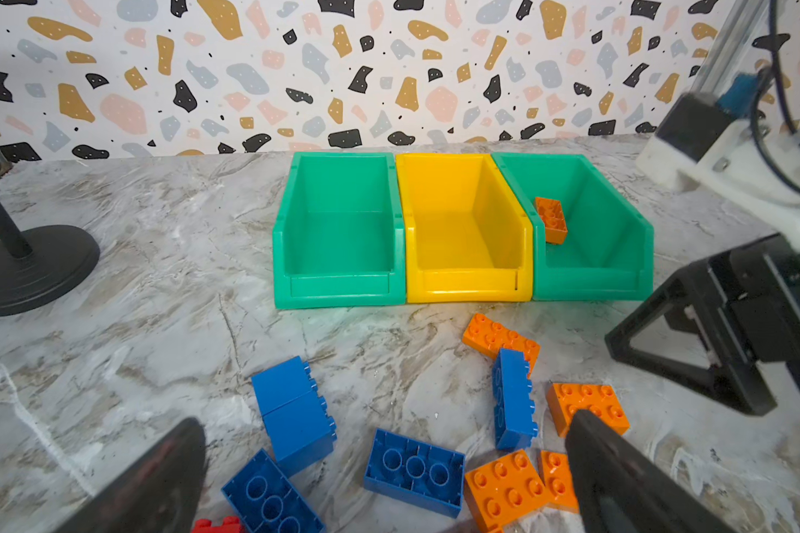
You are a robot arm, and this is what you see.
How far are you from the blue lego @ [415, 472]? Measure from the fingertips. 187 millimeters
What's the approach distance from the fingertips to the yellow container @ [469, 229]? 351 millimeters
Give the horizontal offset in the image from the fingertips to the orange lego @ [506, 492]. Right 78 millimeters
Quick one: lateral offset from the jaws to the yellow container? Right 108 millimeters
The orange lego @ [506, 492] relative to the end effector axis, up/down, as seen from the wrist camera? Down 162 millimeters
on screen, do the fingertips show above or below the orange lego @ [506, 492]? Above
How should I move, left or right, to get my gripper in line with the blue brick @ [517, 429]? Right
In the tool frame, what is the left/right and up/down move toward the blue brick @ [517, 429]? Right 92 millimeters, down 145 millimeters
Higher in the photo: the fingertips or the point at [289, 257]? The point at [289, 257]
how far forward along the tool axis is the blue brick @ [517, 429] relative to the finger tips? 105 millimeters
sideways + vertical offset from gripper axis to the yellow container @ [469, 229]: Right 108 millimeters, down 127 millimeters
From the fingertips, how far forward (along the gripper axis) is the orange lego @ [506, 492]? 75 millimeters
